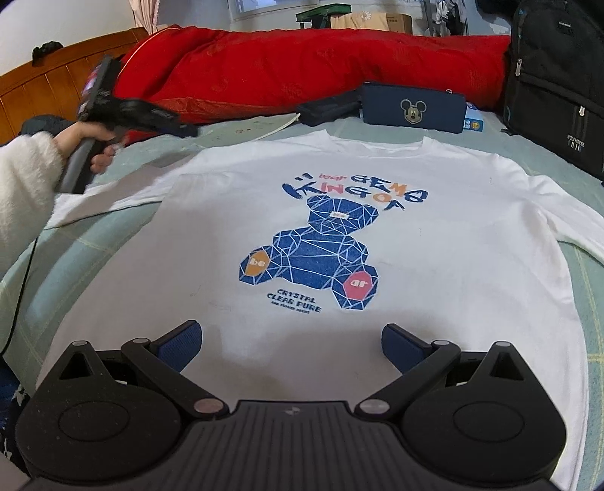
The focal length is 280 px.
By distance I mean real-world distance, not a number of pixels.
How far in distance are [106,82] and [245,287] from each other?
0.979 ft

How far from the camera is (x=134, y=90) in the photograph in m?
0.678

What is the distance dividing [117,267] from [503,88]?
835 mm

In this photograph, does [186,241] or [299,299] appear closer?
[299,299]

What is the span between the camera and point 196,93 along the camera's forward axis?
0.600 metres

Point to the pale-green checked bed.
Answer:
(593,287)

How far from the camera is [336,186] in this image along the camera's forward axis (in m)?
0.283

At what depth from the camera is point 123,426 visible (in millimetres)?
43

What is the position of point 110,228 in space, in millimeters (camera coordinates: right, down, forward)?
(-236, -41, 310)

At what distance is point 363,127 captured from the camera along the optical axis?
462 mm

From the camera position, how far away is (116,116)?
0.257 meters

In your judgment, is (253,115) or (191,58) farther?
(191,58)

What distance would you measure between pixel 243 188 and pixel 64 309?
237 millimetres

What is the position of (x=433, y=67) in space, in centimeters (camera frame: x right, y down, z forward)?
(32.6, -44.3, 47.6)

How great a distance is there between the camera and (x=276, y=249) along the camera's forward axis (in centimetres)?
22.5

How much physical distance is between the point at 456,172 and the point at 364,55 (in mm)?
438

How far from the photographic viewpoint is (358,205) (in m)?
0.252

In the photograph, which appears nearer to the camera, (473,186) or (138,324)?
(138,324)
